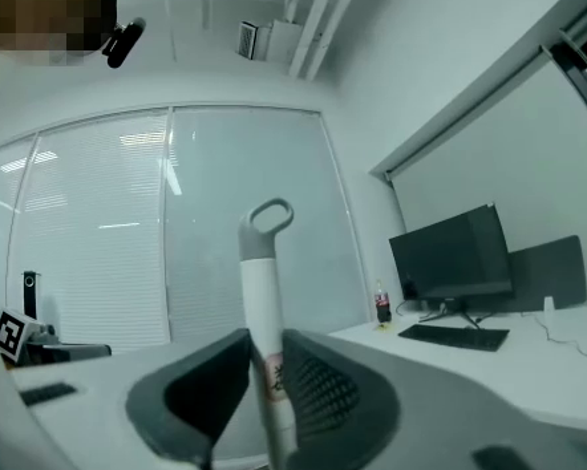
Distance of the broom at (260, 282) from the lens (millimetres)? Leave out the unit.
101
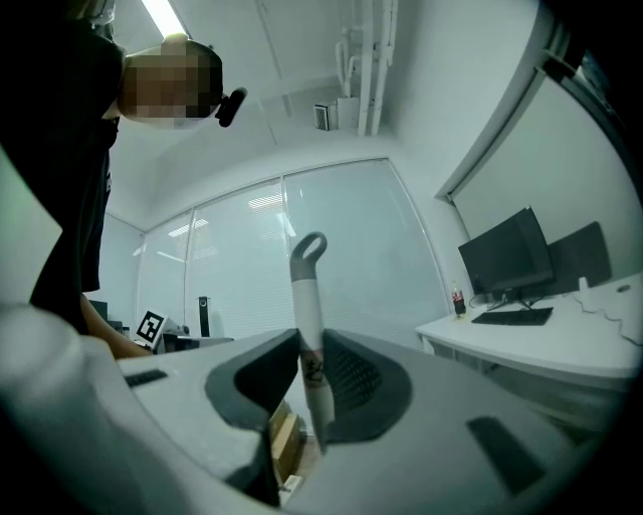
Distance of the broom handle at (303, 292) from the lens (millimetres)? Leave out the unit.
103
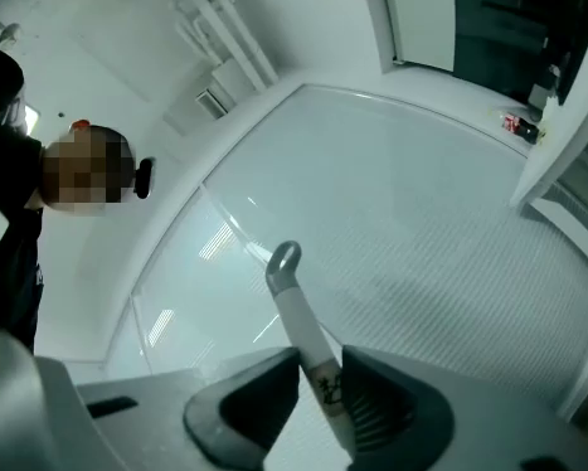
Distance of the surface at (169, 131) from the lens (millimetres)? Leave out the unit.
1975
